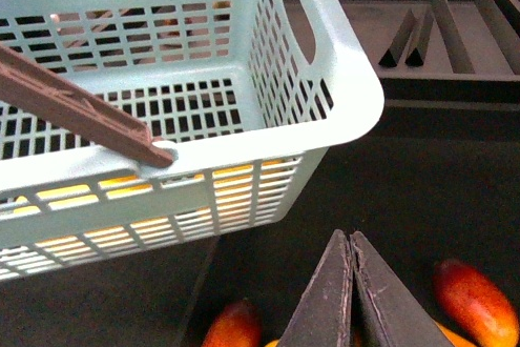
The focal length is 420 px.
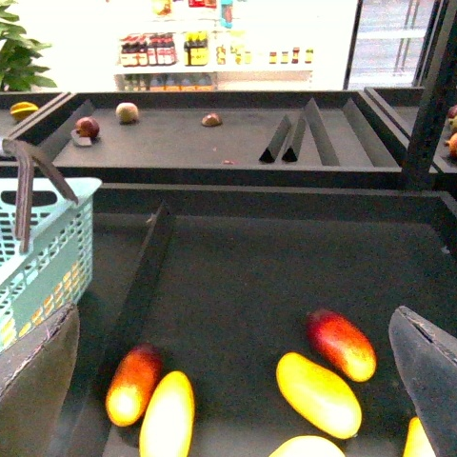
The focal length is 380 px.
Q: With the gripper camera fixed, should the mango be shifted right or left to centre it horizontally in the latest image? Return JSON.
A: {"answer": "left"}
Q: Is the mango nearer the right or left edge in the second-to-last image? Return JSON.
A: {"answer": "right"}
